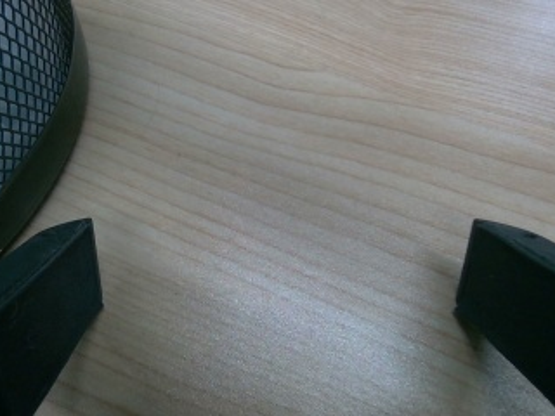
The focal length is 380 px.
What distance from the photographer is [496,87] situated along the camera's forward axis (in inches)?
6.69

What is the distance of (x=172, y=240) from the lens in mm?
132

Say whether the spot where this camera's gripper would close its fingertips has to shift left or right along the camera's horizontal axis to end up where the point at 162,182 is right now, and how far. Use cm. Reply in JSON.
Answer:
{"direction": "left", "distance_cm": 4.3}

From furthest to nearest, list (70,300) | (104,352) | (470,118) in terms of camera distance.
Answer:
(470,118)
(104,352)
(70,300)

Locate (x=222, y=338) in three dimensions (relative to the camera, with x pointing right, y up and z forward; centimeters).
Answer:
(-1.8, -4.2, 11.9)

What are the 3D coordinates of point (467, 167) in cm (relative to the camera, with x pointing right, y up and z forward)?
(7.3, 1.6, 15.2)

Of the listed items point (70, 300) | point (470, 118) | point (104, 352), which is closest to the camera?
point (70, 300)

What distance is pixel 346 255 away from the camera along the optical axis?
0.13 m

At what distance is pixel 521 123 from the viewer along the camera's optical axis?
0.532 ft

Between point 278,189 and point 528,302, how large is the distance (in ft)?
0.28

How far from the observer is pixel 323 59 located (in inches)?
6.76

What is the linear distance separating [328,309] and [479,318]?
45 mm

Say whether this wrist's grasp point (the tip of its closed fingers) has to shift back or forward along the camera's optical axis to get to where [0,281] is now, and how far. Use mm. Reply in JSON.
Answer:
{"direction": "back", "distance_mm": 53}

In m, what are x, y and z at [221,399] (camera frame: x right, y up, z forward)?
(-0.017, -0.058, 0.112)

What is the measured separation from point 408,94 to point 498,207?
58 mm

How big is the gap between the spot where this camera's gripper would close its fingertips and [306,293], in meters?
0.03

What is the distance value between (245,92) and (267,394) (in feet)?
0.38

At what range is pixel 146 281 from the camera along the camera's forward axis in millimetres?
125

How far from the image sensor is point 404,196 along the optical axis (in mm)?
145

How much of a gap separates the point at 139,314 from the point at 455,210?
11.7cm

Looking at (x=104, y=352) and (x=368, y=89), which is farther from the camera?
(x=368, y=89)

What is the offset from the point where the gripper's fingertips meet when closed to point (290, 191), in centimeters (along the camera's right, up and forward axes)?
(0.6, 1.3, 3.0)

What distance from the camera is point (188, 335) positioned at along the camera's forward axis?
0.388 ft

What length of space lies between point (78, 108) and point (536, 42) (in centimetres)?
20.5

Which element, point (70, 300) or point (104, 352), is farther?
point (104, 352)

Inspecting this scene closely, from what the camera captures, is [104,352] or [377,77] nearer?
[104,352]

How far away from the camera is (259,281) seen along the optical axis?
0.13m
